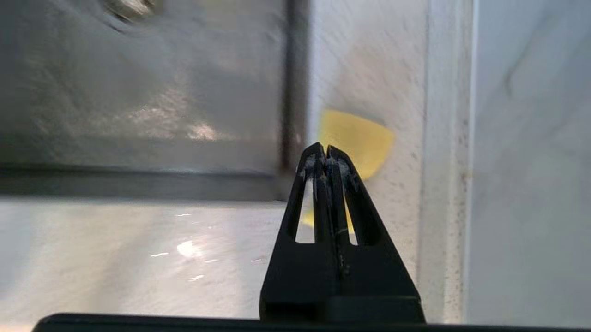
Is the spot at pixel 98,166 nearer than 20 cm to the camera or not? no
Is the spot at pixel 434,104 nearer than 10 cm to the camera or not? no
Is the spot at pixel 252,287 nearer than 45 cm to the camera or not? yes
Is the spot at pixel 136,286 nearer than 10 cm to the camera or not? no
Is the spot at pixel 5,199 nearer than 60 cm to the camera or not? yes
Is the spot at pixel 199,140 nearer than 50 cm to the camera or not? yes
